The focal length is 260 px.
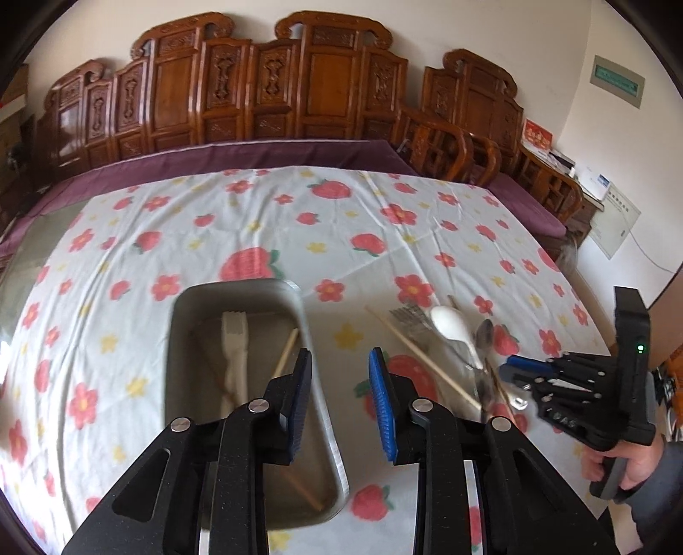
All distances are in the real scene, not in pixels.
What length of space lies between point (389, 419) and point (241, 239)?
338 millimetres

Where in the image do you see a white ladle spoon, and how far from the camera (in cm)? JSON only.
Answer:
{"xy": [453, 327], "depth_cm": 27.7}

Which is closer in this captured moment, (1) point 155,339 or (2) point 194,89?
(1) point 155,339

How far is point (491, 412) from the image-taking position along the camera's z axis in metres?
0.23

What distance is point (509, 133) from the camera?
1.11 meters

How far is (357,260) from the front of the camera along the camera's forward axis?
1.169ft

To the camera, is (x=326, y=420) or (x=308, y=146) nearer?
(x=326, y=420)

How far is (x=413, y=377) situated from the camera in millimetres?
253

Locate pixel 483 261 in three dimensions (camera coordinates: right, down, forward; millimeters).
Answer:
(245, -51, 406)

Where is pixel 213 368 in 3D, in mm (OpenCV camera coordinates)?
(-124, 75, 225)

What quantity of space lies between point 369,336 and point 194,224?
31.8 cm

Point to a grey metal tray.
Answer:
[318, 431]

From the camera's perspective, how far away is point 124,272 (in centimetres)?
28.1

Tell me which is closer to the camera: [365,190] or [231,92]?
[365,190]

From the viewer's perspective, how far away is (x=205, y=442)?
0.07 meters

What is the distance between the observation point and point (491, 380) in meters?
0.25

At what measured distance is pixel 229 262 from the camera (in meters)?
0.32

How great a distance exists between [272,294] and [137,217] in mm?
351

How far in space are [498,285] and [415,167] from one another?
72.6 centimetres

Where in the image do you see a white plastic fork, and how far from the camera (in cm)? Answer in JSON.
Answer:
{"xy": [235, 346], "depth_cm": 23.6}
